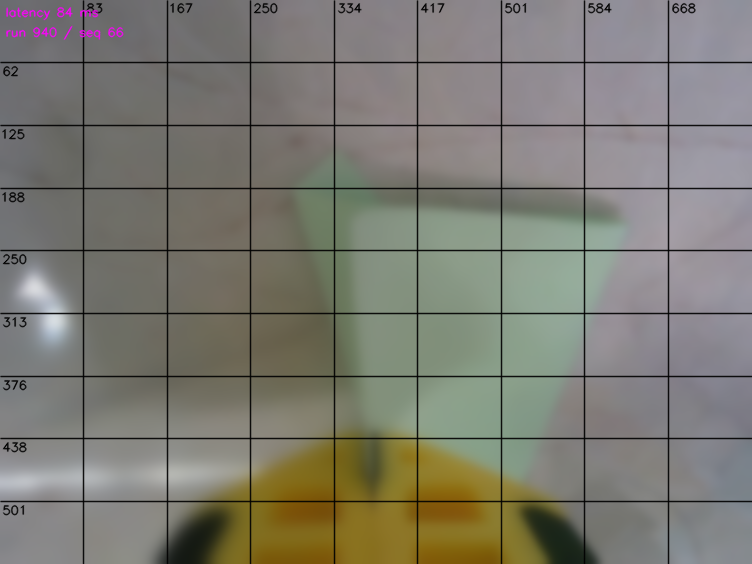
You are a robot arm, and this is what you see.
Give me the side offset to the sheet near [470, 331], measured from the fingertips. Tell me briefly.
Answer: Around 2.4 cm right.
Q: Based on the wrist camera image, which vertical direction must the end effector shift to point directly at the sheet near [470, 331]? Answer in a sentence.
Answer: Move up in the image.
